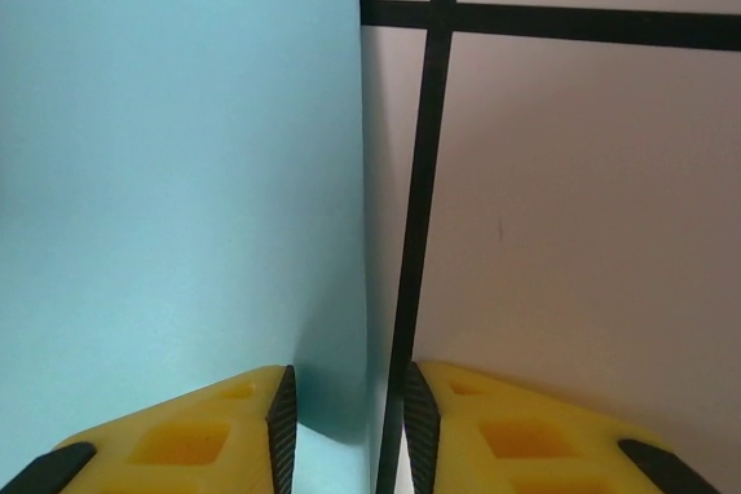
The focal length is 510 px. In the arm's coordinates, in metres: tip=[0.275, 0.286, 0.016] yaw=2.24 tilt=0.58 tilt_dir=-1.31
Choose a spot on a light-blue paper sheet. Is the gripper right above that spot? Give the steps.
Light-blue paper sheet: pixel (150, 228)
Where the gripper would land: (352, 388)
Error right in the picture ≈ -0.042 m
Error up in the picture ≈ 0.026 m
Picture right, in the arm's axes = (cos(yaw), sin(yaw)) = (cos(2.24), sin(2.24)) = (-0.620, 0.784)
Picture up, in the arm's axes = (-sin(yaw), cos(yaw)) = (-0.784, -0.620)
Move = error right * picture right + error up * picture up = -0.042 * (-0.620, 0.784) + 0.026 * (-0.784, -0.620) = (0.006, -0.049) m
New position = tip + move = (0.275, 0.286) + (0.006, -0.049) = (0.281, 0.237) m
Length of the move = sqrt(0.006^2 + (-0.049)^2) = 0.049 m
Lined up (within 0.02 m)? 0.049 >= 0.02, so no
